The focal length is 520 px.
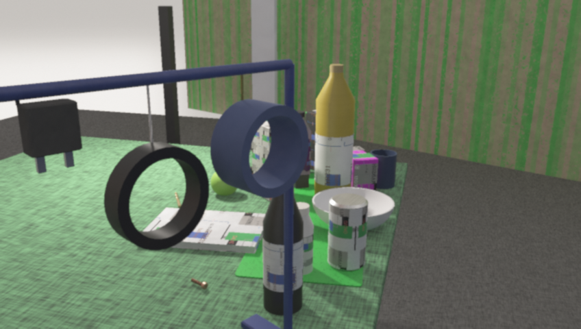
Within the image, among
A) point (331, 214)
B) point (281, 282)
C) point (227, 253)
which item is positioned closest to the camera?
point (281, 282)

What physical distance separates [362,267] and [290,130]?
1.401 ft

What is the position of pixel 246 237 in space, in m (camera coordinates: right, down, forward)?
(-0.084, 0.139, 0.991)

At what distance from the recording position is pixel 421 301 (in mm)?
2352

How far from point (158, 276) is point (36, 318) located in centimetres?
19.3

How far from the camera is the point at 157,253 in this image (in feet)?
3.148

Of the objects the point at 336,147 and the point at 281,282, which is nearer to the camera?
the point at 281,282

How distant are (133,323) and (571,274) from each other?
247.9 centimetres

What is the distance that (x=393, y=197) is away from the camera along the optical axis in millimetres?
1247

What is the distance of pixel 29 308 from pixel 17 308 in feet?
0.064

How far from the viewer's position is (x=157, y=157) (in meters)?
0.461

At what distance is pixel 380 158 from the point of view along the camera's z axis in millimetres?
1282

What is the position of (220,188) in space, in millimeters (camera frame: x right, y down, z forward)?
(-163, 57, 1221)

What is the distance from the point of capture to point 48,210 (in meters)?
1.159

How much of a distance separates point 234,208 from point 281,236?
45.4 centimetres

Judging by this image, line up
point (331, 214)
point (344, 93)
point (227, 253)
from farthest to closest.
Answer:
point (344, 93) > point (227, 253) > point (331, 214)

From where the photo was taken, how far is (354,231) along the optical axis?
2.855 ft

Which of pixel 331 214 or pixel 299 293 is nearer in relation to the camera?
pixel 299 293

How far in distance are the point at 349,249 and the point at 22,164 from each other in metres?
1.060

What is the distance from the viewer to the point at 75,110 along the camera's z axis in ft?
1.327

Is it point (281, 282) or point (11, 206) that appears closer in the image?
point (281, 282)

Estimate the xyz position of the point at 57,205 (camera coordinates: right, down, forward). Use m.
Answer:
(-0.531, 0.093, 1.187)

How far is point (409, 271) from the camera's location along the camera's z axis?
2617mm
